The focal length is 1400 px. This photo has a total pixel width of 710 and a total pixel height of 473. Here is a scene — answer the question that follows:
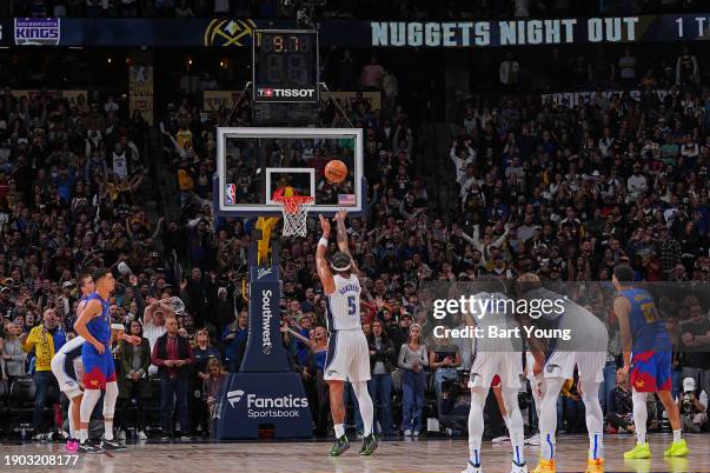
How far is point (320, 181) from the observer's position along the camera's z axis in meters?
21.8

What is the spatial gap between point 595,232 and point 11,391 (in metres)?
11.8

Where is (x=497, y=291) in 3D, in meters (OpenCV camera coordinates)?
(1.46, 0.56, 14.33)

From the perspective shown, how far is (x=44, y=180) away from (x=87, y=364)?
1140cm

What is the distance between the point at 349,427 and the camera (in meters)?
21.0

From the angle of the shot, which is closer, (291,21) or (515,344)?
(515,344)

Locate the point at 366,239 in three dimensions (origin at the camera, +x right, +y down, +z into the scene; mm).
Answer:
(221, 55, 26156)

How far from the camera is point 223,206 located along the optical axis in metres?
18.9

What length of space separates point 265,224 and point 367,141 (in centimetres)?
1052

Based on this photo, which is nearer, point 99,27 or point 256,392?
point 256,392

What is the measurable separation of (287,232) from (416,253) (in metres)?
7.59

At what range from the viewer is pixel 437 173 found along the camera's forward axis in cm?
3139

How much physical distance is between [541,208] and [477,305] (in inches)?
540

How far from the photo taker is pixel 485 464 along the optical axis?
15.6 metres

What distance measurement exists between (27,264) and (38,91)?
885cm

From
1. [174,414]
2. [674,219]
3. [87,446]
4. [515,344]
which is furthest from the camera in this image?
[674,219]

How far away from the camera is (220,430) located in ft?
63.1

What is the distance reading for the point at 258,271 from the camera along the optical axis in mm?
19343

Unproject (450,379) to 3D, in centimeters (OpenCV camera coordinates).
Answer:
(142, 212, 2072)

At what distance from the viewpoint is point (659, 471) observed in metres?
14.5

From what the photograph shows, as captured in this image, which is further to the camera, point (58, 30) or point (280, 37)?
point (58, 30)

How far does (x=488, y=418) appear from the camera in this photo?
65.8 ft

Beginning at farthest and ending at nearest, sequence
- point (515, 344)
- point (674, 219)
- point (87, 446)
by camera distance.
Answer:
point (674, 219)
point (87, 446)
point (515, 344)
